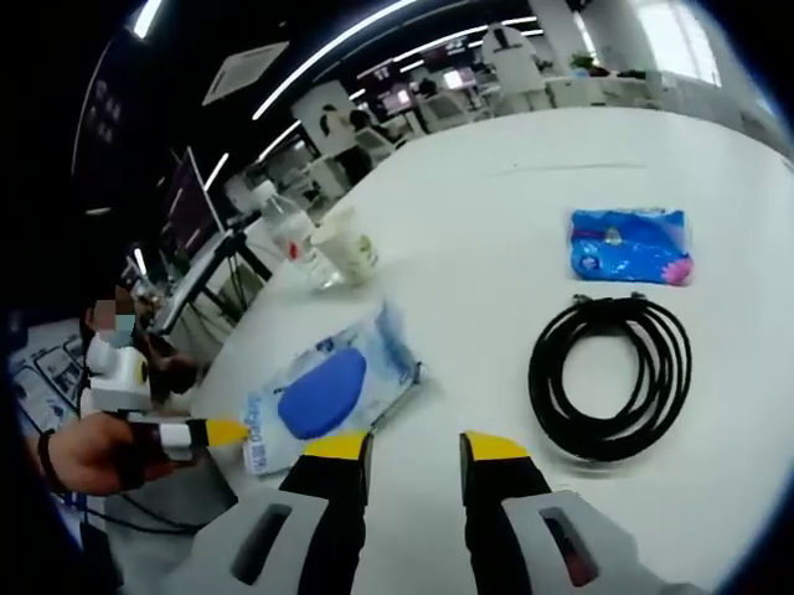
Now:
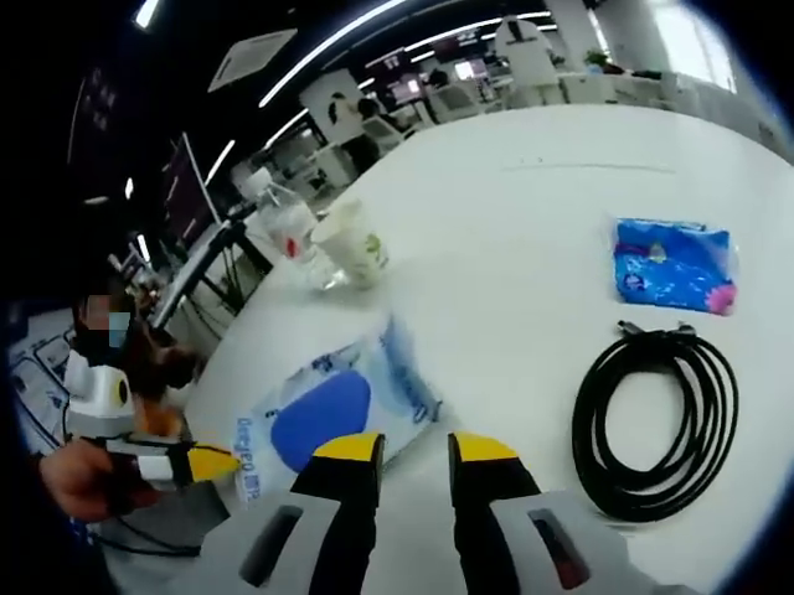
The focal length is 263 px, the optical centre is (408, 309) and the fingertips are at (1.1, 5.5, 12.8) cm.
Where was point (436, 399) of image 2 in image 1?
[416, 361]
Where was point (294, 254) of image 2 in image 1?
[296, 257]
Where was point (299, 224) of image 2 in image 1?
[300, 230]
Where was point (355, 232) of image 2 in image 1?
[350, 234]
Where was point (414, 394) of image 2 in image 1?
[400, 360]
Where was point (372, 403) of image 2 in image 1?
[367, 373]
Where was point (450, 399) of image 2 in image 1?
[432, 365]
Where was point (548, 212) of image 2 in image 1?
[520, 210]
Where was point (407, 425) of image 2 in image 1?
[394, 387]
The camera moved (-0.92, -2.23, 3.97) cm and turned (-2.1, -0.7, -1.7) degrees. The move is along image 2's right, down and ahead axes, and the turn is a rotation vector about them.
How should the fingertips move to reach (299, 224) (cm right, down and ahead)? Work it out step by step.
In image 1: (300, 230)
Lens distortion: small
Without the rotation = (300, 230) rotated by (2.1, 0.7, 1.7) degrees = (305, 217)
Disparity in y = 217 − 224 = -7 px, too small to triangulate
Depth by eye ≈ 27.3 cm
Right of the camera ≈ -12.5 cm
Down from the camera ≈ -9.7 cm
From the fingertips = (right, down, depth) − fingertips = (-12.5, -9.7, 27.3) − (1.1, 5.5, 12.8) = (-13.6, -15.2, 14.5) cm
Between the fingers? no
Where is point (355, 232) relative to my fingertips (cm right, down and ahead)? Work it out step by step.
In image 1: (350, 234)
Lens distortion: small
Without the rotation = (350, 234) rotated by (2.1, 0.7, 1.7) degrees = (355, 222)
Disparity in y = 222 − 232 = -10 px
Pixels from centre = 222 − 309 = -87 px
Depth = (focal length × move down − pixels from centre × move ahead) ÷ disparity = (263 × (-2.23) − (-87) × 3.97) ÷ (-10) = (-586.49 − (-345.39)) ÷ (-10) = -241.1 ÷ (-10) = 24.1 cm
Right of the camera ≈ -5.1 cm
Down from the camera ≈ -7.4 cm
From the fingertips = (right, down, depth) − fingertips = (-5.1, -7.4, 24.1) − (1.1, 5.5, 12.8) = (-6.2, -12.9, 11.3) cm
Between the fingers? no
